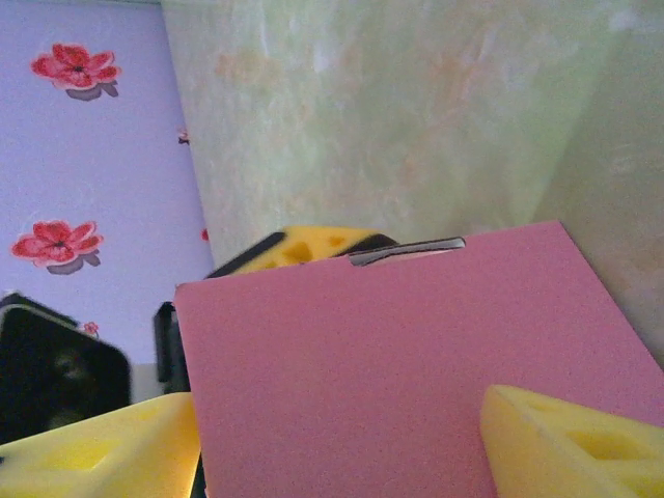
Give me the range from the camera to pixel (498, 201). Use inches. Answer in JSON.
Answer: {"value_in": 6.5}
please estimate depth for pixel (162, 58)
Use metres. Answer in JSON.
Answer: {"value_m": 0.679}
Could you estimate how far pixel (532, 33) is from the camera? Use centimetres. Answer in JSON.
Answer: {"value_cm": 13.7}
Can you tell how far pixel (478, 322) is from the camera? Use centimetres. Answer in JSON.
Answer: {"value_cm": 10.8}
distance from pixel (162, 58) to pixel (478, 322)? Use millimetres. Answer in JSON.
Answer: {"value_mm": 744}
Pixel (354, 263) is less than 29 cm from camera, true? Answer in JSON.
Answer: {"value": true}
